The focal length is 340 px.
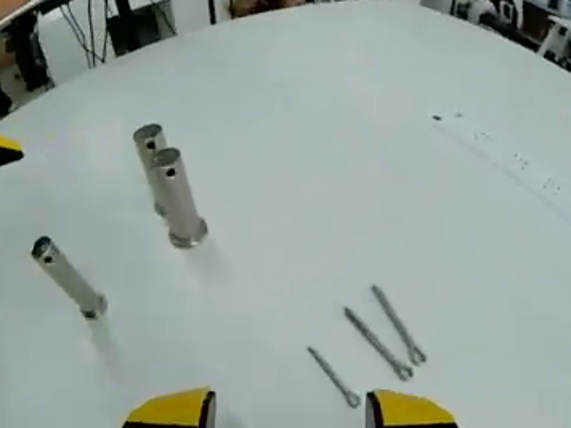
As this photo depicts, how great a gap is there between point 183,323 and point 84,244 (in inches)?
4.18

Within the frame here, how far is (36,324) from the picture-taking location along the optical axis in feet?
0.560

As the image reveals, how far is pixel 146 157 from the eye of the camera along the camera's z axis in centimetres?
19.7

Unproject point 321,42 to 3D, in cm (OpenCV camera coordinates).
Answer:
(5.8, -26.8, 48.2)

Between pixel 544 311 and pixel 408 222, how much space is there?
117mm

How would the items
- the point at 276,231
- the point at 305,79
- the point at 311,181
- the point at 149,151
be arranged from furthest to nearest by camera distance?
the point at 305,79
the point at 311,181
the point at 276,231
the point at 149,151

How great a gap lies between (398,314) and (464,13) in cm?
419.9

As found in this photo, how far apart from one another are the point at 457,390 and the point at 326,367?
7.3 cm

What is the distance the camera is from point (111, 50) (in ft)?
5.444

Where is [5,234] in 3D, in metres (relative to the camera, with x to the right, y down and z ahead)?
(-0.247, 0.012, 0.227)

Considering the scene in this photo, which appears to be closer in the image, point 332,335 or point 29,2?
point 332,335

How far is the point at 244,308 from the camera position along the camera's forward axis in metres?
0.182

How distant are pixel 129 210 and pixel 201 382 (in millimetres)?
144

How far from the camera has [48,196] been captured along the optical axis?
25.7 cm

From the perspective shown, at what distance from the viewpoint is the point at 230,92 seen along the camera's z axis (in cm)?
36.4

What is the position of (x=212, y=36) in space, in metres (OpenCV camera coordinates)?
(-0.124, -0.315, 0.532)

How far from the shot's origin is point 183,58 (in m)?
0.457

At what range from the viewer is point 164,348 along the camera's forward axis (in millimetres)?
165

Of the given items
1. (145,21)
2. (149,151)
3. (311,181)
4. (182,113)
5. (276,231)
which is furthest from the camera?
(145,21)

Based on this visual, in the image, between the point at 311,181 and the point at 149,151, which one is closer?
the point at 149,151

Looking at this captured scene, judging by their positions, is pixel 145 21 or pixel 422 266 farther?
pixel 145 21

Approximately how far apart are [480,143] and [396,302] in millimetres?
211

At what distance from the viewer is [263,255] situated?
20.7cm
